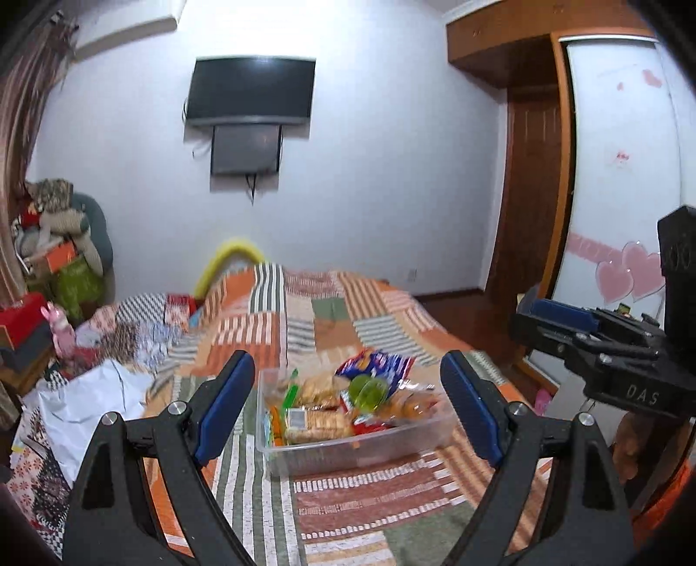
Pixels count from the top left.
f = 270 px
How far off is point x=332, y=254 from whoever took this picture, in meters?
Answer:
approx. 1.769 m
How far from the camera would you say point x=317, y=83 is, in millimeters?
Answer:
approx. 1305 mm
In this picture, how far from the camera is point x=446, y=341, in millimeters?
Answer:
approx. 626 mm
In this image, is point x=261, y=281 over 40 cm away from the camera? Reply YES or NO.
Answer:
YES
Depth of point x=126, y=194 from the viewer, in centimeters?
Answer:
approx. 112.4 cm
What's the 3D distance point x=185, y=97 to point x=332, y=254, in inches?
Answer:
approx. 55.7 in
